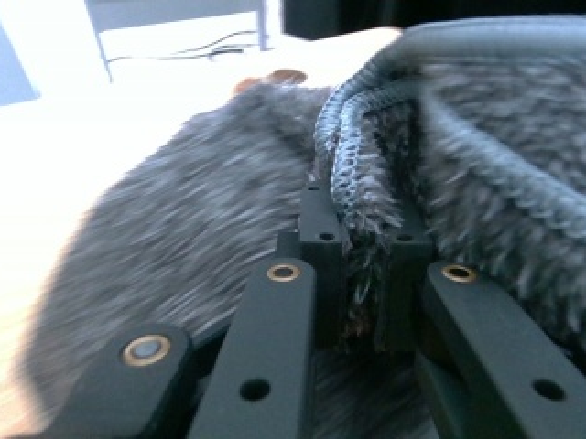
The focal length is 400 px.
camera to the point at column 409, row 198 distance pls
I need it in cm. That's 9.7 cm.
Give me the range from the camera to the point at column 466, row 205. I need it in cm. 7.8 cm.
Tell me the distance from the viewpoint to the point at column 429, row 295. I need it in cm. The point at column 429, row 295 sits about 7.5 cm away.
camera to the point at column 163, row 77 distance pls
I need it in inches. That's 18.8 in.
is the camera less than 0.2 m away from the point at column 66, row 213 No.
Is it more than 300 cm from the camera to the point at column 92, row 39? No.
